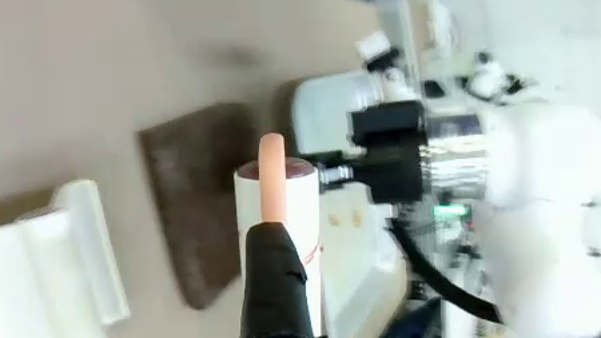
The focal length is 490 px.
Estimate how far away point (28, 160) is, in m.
0.30
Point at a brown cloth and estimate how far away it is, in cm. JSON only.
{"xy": [192, 152], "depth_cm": 42.2}
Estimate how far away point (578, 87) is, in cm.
262.9
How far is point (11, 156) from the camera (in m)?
0.29
